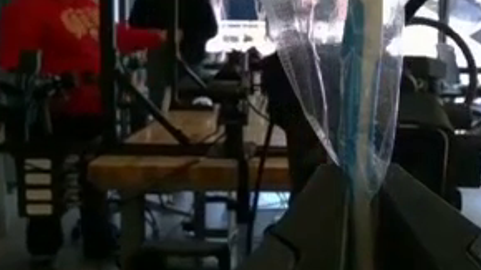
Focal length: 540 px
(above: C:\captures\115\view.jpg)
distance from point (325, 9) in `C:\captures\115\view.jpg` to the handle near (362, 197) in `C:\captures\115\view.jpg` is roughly 1.4 inches
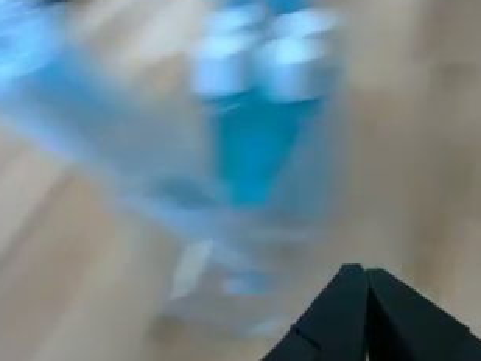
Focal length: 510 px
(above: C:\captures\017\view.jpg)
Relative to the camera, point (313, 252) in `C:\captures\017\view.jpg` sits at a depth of 10.9 inches.
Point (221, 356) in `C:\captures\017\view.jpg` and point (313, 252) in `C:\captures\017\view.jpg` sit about 2.9 inches from each other.
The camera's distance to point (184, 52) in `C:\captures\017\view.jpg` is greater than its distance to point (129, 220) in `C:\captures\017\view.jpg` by 3.7 inches.
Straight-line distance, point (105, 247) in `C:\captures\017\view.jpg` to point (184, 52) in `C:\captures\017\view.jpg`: 7.5 inches.
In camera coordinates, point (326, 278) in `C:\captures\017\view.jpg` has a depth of 10.4 inches.
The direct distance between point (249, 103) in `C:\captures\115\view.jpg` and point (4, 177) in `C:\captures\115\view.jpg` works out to 35.3 inches.
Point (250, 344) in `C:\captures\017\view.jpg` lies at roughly 10.1 inches from the camera.
